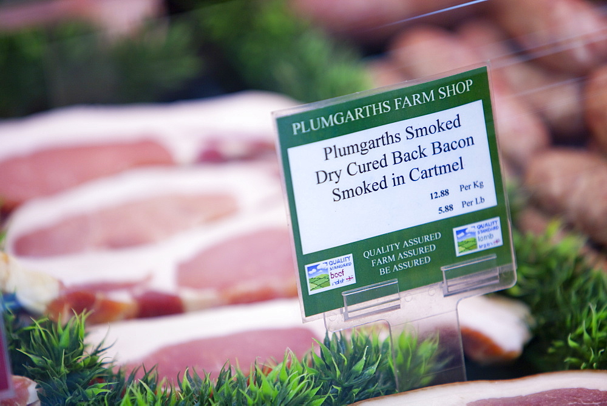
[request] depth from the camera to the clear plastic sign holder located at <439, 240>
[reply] 311 mm
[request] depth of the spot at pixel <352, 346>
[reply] 308 mm
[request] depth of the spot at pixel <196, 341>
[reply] 347 mm
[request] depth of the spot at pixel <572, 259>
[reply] 369 mm
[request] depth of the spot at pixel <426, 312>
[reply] 315 mm
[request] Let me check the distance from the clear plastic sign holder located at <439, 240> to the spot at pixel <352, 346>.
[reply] 58 mm
